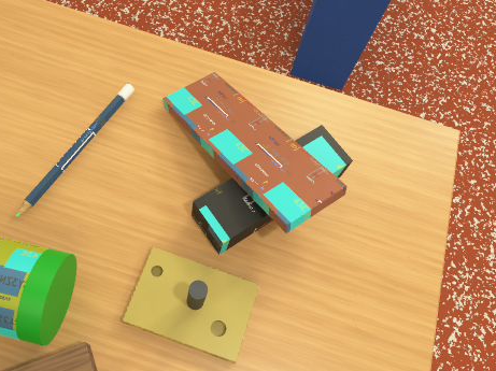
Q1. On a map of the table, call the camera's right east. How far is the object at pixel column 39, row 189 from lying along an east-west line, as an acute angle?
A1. 60 degrees

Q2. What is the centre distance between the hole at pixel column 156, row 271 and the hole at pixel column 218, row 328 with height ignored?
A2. 6.1 centimetres

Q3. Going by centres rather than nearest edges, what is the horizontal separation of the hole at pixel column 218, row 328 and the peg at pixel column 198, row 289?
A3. 2.5 centimetres

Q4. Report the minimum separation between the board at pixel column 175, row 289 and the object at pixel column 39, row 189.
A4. 9.6 centimetres

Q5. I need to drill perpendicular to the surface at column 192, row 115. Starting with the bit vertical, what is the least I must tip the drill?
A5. 17 degrees

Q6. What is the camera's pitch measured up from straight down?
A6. 26 degrees

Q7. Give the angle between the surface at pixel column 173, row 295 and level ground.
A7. 0 degrees

